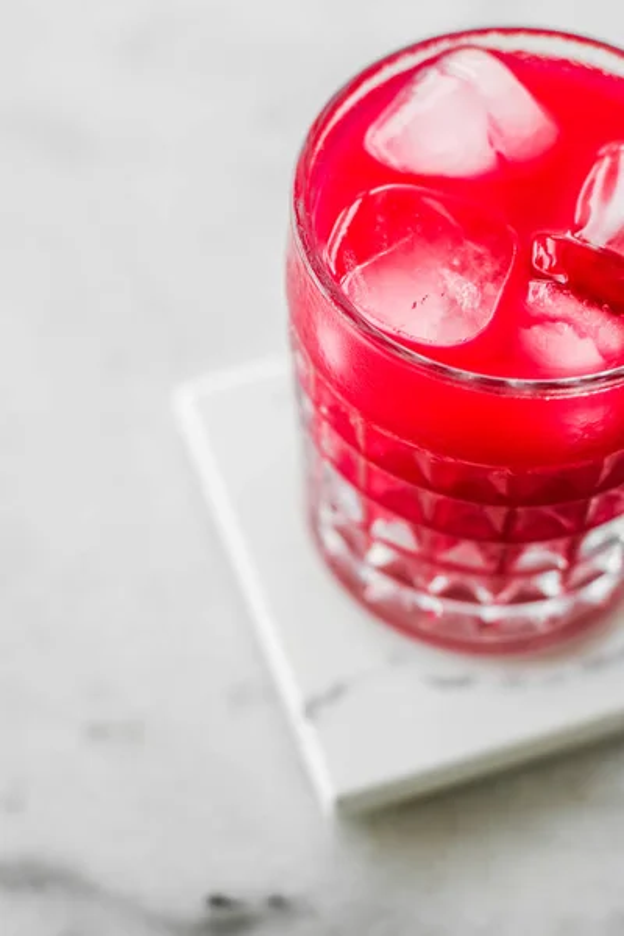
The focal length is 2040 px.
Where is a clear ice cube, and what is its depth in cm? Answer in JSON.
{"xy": [460, 119], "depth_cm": 40.5}
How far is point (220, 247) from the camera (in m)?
0.50
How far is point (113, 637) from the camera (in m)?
0.45
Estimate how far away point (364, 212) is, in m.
0.39
